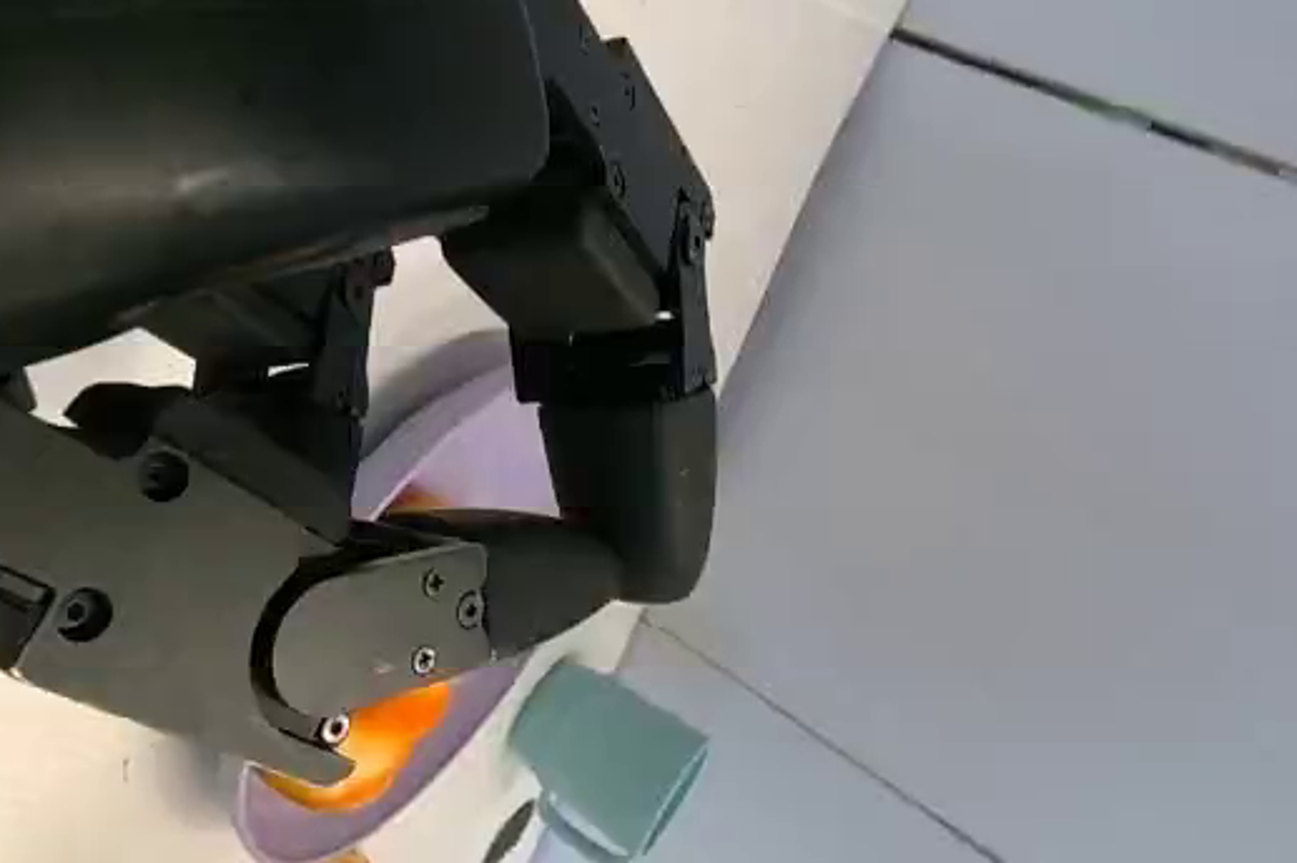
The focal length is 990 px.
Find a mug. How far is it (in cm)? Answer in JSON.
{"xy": [608, 763], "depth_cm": 52.3}
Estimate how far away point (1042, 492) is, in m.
0.514
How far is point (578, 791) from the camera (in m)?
0.527
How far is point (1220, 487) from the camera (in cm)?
46.9
